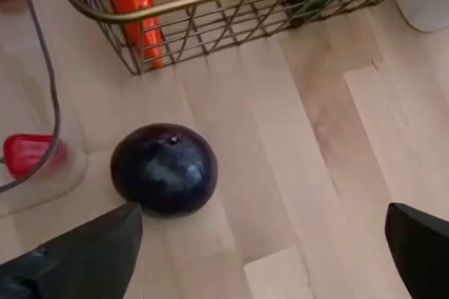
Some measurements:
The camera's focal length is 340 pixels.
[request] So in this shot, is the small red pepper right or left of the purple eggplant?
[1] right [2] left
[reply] [2]
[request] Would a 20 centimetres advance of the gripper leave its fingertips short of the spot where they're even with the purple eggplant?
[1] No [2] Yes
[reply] [1]
